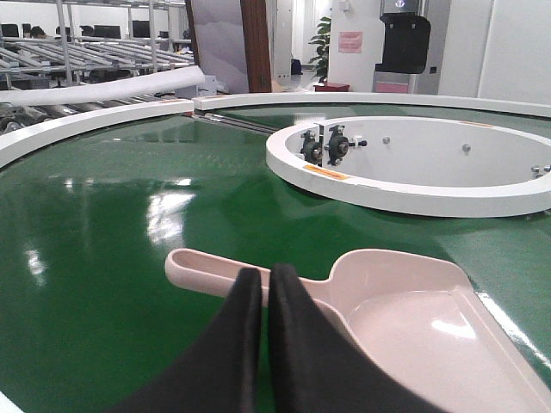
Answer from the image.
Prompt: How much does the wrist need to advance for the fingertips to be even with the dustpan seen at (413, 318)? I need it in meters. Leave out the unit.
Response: 0.211

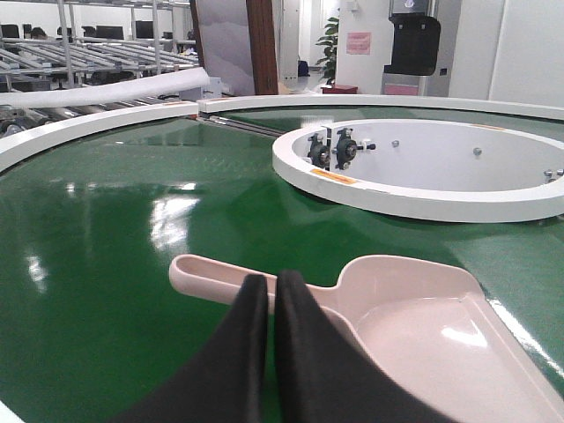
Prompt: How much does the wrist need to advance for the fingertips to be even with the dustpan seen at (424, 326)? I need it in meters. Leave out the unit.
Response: 0.211

